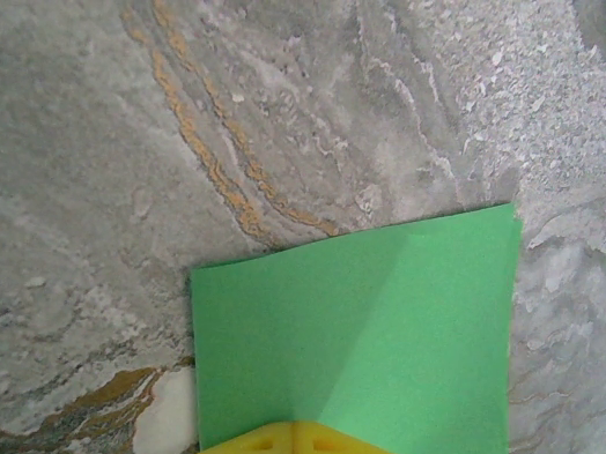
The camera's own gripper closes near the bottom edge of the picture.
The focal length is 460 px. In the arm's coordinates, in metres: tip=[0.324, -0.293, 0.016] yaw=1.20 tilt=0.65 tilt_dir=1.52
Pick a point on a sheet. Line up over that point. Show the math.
Sheet: pixel (370, 335)
Going straight down, the gripper lands at: (286, 445)
Offset right in the image ≈ 0.023 m
Offset up in the image ≈ 0.019 m
Image right, in the arm's axes = (cos(yaw), sin(yaw)) = (cos(1.20), sin(1.20)) = (0.362, 0.932)
Image up, in the arm's axes = (-sin(yaw), cos(yaw)) = (-0.932, 0.362)
Move = offset right × image right + offset up × image up = 0.023 × (0.362, 0.932) + 0.019 × (-0.932, 0.362) = (-0.009, 0.028) m
Target = tip + move = (0.324, -0.293) + (-0.009, 0.028) = (0.315, -0.265) m
Length of the move = √((-0.009)² + 0.028²) = 0.029 m
Lined up to begin with (within 0.02 m)? 0.029 ≥ 0.02, so no
